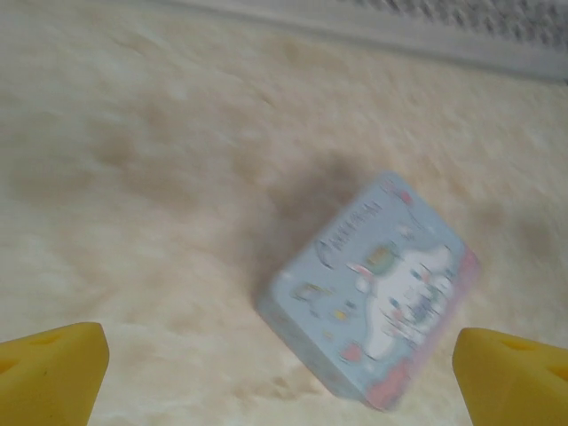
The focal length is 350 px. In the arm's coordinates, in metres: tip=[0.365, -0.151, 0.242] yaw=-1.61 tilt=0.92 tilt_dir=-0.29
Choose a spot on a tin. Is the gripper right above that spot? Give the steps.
Tin: at (373, 287)
Where the gripper would land: (194, 362)
Gap right in the image ≈ 0.129 m
Gap up in the image ≈ 0.056 m
Image right, in the arm's axes = (cos(yaw), sin(yaw)) = (cos(-1.61), sin(-1.61)) = (-0.039, -0.999)
Image up, in the arm's axes = (-sin(yaw), cos(yaw)) = (0.999, -0.039)
Move = gap right × image right + gap up × image up = 0.129 × (-0.039, -0.999) + 0.056 × (0.999, -0.039) = (0.051, -0.131) m
Goal = tip + move = (0.365, -0.151) + (0.051, -0.131) = (0.416, -0.282) m
Length of the move = √(0.051² + (-0.131)²) = 0.141 m
Lined up (within 0.02 m)? 0.141 ≥ 0.02, so no
